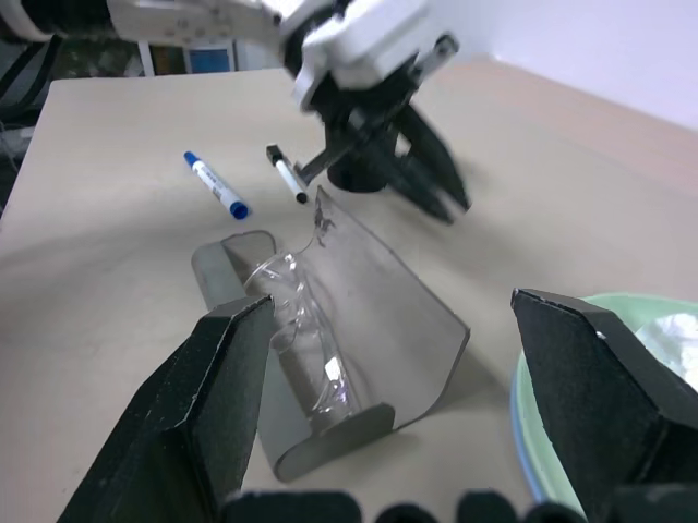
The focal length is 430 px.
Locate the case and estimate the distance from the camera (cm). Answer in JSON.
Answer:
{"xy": [328, 360], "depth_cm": 22.7}

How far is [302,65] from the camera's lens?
0.776 feet

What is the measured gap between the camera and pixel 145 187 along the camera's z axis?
0.368 m

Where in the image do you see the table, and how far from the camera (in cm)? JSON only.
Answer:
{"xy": [109, 217], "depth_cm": 33.0}

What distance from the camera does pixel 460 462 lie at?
0.186m

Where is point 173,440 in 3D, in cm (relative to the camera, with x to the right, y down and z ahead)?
(-2.3, 2.5, 5.9)

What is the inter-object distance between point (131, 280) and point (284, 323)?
109 millimetres

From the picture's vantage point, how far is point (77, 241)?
0.305 m

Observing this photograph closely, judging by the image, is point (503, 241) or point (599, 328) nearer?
point (599, 328)

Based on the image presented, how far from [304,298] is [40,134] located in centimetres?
38.0

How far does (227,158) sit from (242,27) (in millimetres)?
165

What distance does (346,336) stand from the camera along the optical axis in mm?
242

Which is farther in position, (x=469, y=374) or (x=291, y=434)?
(x=469, y=374)

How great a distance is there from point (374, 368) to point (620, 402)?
165mm

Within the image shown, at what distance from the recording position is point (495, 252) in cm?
31.1

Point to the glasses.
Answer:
[301, 328]

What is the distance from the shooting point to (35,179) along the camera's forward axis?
0.372 metres

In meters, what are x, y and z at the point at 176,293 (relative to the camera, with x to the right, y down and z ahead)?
(-0.103, 0.020, 0.266)

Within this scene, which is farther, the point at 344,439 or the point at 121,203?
the point at 121,203

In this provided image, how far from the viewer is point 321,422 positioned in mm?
193
